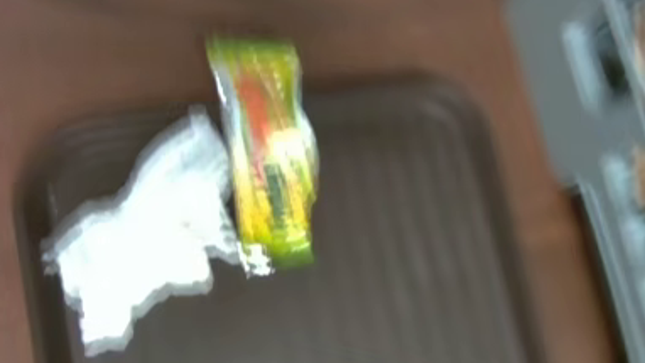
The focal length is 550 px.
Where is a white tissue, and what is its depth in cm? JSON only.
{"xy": [135, 243], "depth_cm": 30.1}
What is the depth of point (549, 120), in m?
0.41
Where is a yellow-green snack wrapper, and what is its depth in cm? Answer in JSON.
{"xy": [255, 65], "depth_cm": 32.9}
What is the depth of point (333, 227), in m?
0.36
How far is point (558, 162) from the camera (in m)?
0.41
